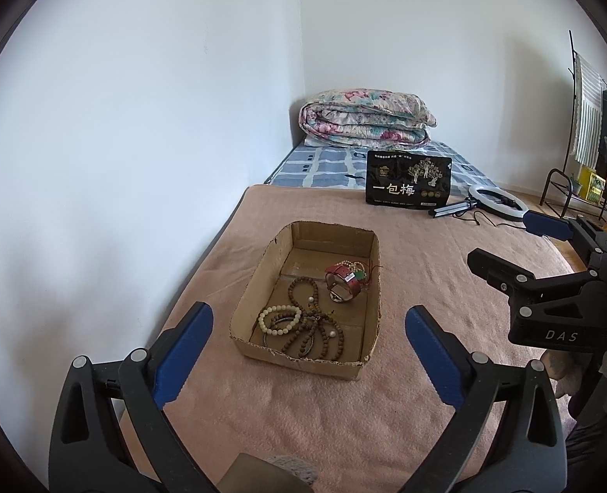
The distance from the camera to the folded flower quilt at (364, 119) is 109.4 cm.
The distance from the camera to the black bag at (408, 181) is 56.9 cm.
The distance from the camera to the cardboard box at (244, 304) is 31.0 cm.
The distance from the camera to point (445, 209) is 55.9 cm.
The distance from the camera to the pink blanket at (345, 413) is 23.3 cm.
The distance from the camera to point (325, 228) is 44.5 cm.
